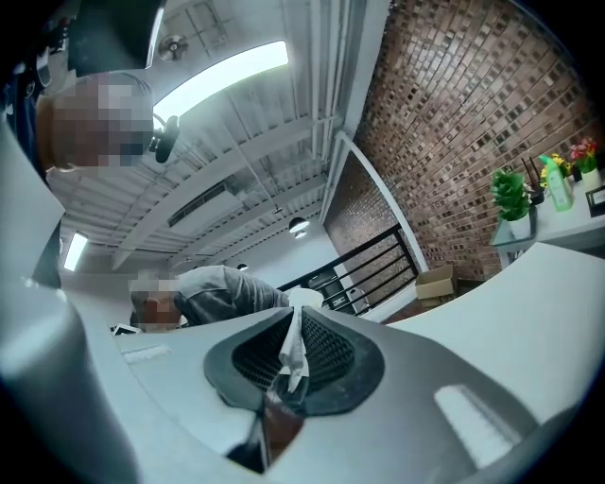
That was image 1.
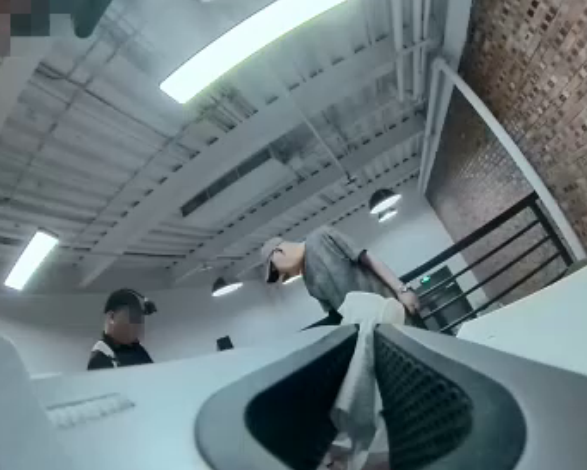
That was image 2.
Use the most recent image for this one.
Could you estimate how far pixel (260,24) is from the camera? It's about 1.01 m away.
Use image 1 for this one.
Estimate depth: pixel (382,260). Its depth is about 2.52 m.
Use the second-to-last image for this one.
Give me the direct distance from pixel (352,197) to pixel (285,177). It comes to 1.37 m.
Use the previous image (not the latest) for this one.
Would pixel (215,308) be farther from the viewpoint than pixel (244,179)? No.
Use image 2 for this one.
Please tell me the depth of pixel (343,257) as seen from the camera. I'd say 1.37 m.
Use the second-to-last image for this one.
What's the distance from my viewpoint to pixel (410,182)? 1.22 m.
